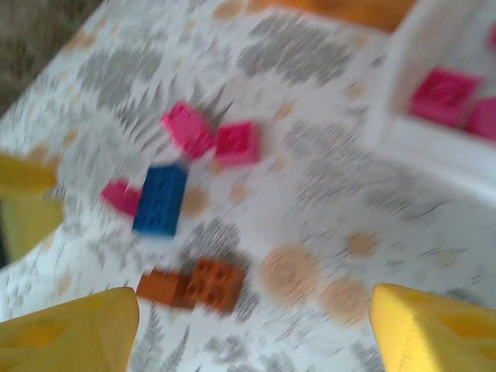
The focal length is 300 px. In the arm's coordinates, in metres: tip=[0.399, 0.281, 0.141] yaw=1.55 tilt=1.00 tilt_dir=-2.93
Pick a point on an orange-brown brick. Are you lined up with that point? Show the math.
Orange-brown brick: pixel (215, 283)
Spot straight below the gripper: (318, 328)
Gap right in the picture ≈ -0.063 m
Gap up in the picture ≈ 0.031 m
Picture right, in the arm's axes = (cos(yaw), sin(yaw)) = (cos(1.55), sin(1.55)) = (0.021, 1.000)
Picture up, in the arm's axes = (-sin(yaw), cos(yaw)) = (-1.000, 0.021)
Move = gap right × picture right + gap up × picture up = -0.063 × (0.021, 1.000) + 0.031 × (-1.000, 0.021) = (-0.032, -0.062) m
Goal = tip + move = (0.399, 0.281) + (-0.032, -0.062) = (0.367, 0.219) m
Length of the move = √((-0.032)² + (-0.062)²) = 0.070 m
Lined up (within 0.02 m)? 0.070 ≥ 0.02, so no
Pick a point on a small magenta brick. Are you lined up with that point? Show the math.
Small magenta brick: pixel (236, 141)
Spot straight below the gripper: (318, 328)
Gap right in the picture ≈ -0.045 m
Gap up in the picture ≈ 0.142 m
Picture right, in the arm's axes = (cos(yaw), sin(yaw)) = (cos(1.55), sin(1.55)) = (0.021, 1.000)
Picture up, in the arm's axes = (-sin(yaw), cos(yaw)) = (-1.000, 0.021)
Move = gap right × picture right + gap up × picture up = -0.045 × (0.021, 1.000) + 0.142 × (-1.000, 0.021) = (-0.143, -0.042) m
Goal = tip + move = (0.399, 0.281) + (-0.143, -0.042) = (0.256, 0.239) m
Length of the move = √((-0.143)² + (-0.042)²) = 0.149 m
Lined up (within 0.02 m)? 0.149 ≥ 0.02, so no
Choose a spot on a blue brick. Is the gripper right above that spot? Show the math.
Blue brick: pixel (159, 208)
Spot straight below the gripper: (318, 328)
Gap right in the picture ≈ -0.115 m
Gap up in the picture ≈ 0.095 m
Picture right, in the arm's axes = (cos(yaw), sin(yaw)) = (cos(1.55), sin(1.55)) = (0.021, 1.000)
Picture up, in the arm's axes = (-sin(yaw), cos(yaw)) = (-1.000, 0.021)
Move = gap right × picture right + gap up × picture up = -0.115 × (0.021, 1.000) + 0.095 × (-1.000, 0.021) = (-0.097, -0.113) m
Goal = tip + move = (0.399, 0.281) + (-0.097, -0.113) = (0.302, 0.168) m
Length of the move = √((-0.097)² + (-0.113)²) = 0.149 m
Lined up (within 0.02 m)? 0.149 ≥ 0.02, so no
